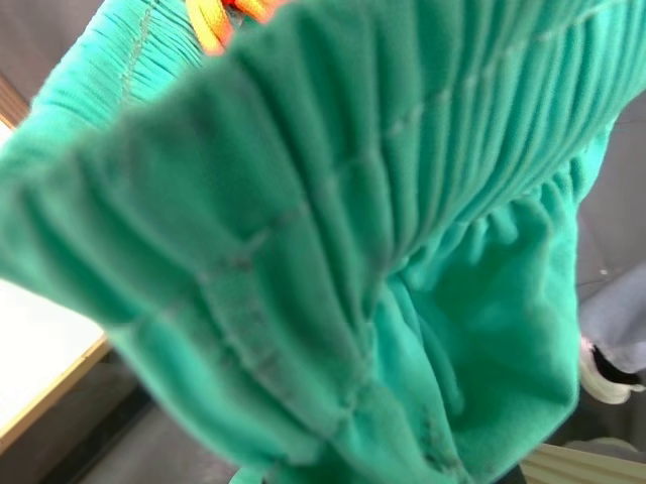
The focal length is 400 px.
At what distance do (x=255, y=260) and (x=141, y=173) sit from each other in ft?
0.11

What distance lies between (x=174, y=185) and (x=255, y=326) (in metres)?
0.04

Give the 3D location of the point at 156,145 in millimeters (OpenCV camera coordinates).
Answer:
(-33, -20, 82)

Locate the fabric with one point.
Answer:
(334,261)

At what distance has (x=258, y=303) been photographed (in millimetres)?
93

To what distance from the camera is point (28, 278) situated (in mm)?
106

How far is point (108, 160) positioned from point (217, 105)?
2.7 cm

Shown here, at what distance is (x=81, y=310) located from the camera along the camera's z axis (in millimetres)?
110

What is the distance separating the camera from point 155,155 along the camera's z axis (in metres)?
0.08

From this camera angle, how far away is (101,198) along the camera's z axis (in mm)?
91

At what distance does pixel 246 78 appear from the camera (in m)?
0.09

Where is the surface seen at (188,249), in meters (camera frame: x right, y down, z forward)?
(-0.029, 0.002, 0.090)

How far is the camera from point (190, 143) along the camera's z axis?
0.08 meters

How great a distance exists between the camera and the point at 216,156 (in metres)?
0.09
